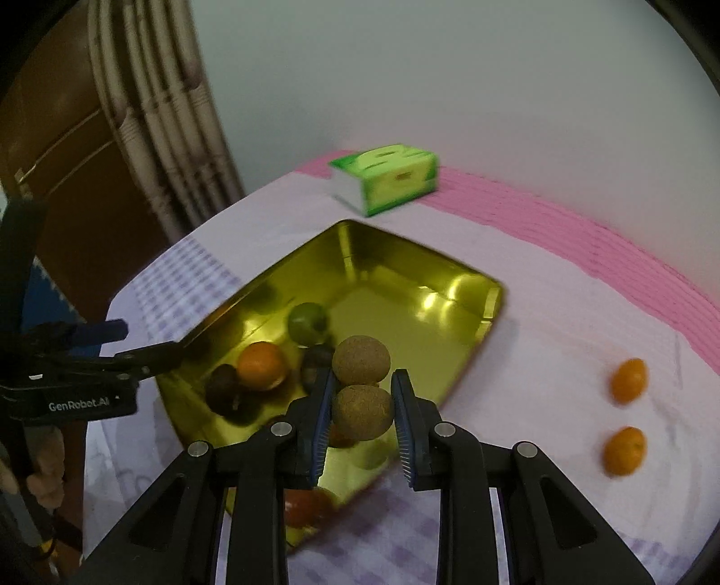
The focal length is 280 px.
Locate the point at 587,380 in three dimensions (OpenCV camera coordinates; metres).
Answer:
(0.189, 0.064, 0.168)

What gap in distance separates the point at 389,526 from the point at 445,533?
0.400 feet

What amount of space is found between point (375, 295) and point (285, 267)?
0.287ft

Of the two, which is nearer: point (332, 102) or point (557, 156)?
point (557, 156)

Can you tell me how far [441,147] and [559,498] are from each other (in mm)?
518

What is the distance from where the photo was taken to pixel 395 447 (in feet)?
0.548

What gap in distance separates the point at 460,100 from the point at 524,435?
46.5 centimetres

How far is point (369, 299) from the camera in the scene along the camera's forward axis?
0.257m

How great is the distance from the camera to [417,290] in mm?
256

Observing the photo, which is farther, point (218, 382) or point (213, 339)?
point (213, 339)

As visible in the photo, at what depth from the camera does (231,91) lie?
0.688m

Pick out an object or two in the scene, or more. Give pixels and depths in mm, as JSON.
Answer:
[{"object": "gold tray", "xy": [477, 347], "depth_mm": 160}]

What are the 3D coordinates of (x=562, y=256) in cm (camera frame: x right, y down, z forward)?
(24.1, -5.7, 26.4)

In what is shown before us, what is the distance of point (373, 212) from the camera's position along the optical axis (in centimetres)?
35.4

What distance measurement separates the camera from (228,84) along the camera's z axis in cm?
66.9

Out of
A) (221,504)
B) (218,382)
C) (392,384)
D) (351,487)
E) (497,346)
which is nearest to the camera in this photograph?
(221,504)

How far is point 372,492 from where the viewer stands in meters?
0.148

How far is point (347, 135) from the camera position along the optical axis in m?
0.552
